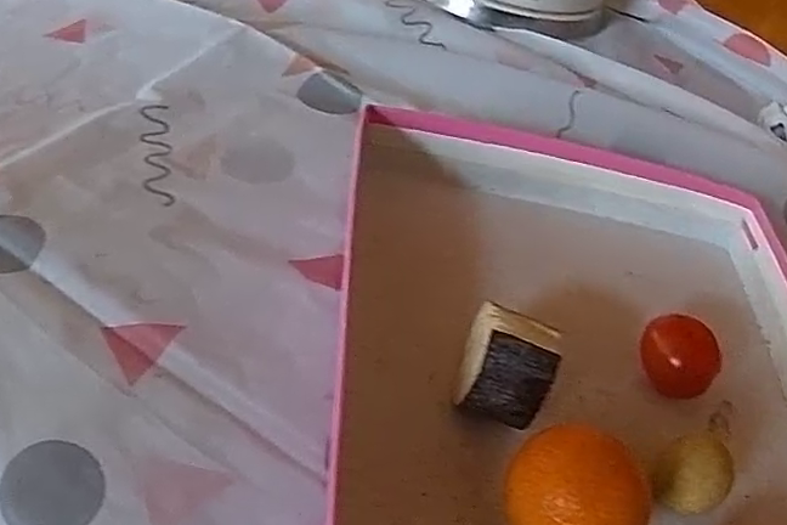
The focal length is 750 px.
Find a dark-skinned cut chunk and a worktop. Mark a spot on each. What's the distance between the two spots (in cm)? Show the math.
Dark-skinned cut chunk: at (508, 362), depth ≈ 20.8 cm
Worktop: at (26, 196), depth ≈ 27.2 cm
Gap in the image plane ≈ 17.9 cm
Depth gap = 27.2 - 20.8 = 6.4 cm
Total distance = √(gap in the image plane² + depth gap²) = √(17.9² + 6.4²) = 19.0 cm
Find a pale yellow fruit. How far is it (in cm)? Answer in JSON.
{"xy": [694, 472], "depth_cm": 20.4}
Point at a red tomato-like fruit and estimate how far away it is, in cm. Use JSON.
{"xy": [678, 356], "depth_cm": 23.5}
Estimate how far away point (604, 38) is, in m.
0.450
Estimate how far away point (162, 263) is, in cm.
25.8
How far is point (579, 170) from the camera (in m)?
0.298
